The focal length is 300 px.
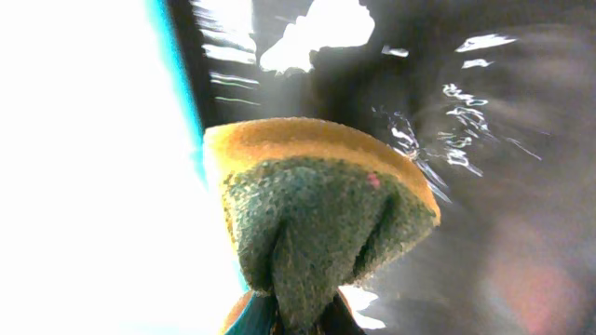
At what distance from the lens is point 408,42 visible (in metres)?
0.110

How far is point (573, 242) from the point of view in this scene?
133 mm

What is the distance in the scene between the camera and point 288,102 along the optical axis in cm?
13.3

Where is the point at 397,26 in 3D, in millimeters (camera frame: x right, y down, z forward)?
(37, -51, 109)

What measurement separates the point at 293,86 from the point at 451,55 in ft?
0.200

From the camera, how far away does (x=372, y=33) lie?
11.2 cm

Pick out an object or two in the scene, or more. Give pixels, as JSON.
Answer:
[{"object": "sponge", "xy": [317, 214]}]

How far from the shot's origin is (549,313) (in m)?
0.156

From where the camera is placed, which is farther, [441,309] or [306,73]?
[441,309]

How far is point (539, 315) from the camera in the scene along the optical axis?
0.158 meters

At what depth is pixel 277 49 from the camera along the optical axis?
12.3 cm

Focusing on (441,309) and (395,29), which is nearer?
(395,29)

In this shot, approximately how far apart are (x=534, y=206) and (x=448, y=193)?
0.115 feet

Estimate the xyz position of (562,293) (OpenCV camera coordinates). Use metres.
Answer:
(0.132, 0.063, 0.148)

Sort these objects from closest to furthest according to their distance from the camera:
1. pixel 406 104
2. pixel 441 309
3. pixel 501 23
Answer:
pixel 501 23 → pixel 406 104 → pixel 441 309

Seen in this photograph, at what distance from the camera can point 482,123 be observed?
0.387ft
